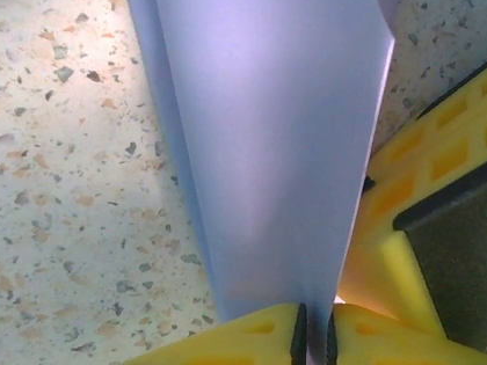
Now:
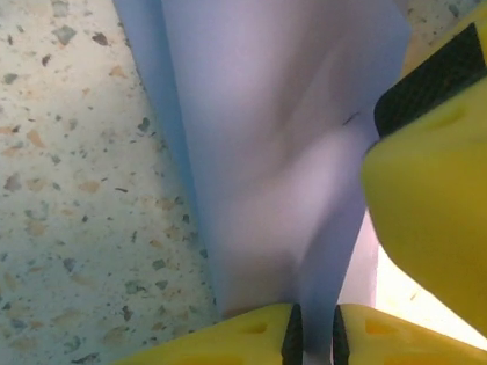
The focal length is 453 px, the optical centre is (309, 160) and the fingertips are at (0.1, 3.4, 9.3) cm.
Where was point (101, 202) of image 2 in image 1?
[95, 213]
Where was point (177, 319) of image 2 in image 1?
[161, 314]
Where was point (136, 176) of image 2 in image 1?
[124, 192]
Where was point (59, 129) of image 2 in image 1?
[60, 152]
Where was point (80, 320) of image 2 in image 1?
[78, 314]
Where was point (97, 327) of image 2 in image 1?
[93, 320]
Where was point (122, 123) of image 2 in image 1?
[112, 147]
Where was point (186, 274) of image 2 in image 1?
[168, 275]
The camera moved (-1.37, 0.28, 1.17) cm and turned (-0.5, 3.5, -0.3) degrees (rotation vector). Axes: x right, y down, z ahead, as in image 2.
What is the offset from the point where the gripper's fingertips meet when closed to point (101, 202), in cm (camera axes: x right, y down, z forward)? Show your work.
In image 1: (95, 213)
Lens distortion: small
With the camera's turn undone = (95, 213) rotated by (0.5, -3.5, 0.3) degrees = (60, 209)
Shift in x = 60 - 101 = -41 px
Pixels from centre = 60 - 309 = -249 px
Depth = (focal length * move right - pixels from centre * move ahead) / shift = (453 * (-1.37) - (-249) * 1.17) / (-41) = (-620.61 - (-291.33)) / (-41) = -329.28 / (-41) = 8.0 cm
Right of the camera = (x - centre x) * depth / focal length = (101 - 309) * 8.0 / 453 = -3.7 cm
Down from the camera = (y - centre y) * depth / focal length = (202 - 160) * 8.0 / 453 = 0.7 cm
Offset = (right, down, depth) - fingertips = (-3.7, 0.7, 8.0) - (0.1, 3.4, 9.3) = (-3.8, -2.7, -1.3) cm
Between the fingers? no
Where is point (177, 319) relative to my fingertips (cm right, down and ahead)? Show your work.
In image 1: (161, 314)
Lens distortion: small
With the camera's turn undone = (161, 314) rotated by (0.5, -3.5, 0.3) degrees = (129, 312)
Shift in x = 129 - 177 = -48 px
Pixels from centre = 129 - 309 = -180 px
Depth = (focal length * move right - pixels from centre * move ahead) / shift = (453 * (-1.37) - (-180) * 1.17) / (-48) = (-620.61 - (-210.6)) / (-48) = -410.01 / (-48) = 8.5 cm
Right of the camera = (x - centre x) * depth / focal length = (177 - 309) * 8.5 / 453 = -2.5 cm
Down from the camera = (y - centre y) * depth / focal length = (319 - 160) * 8.5 / 453 = 3.0 cm
Offset = (right, down, depth) - fingertips = (-2.5, 3.0, 8.5) - (0.1, 3.4, 9.3) = (-2.6, -0.4, -0.8) cm
Between the fingers? maybe
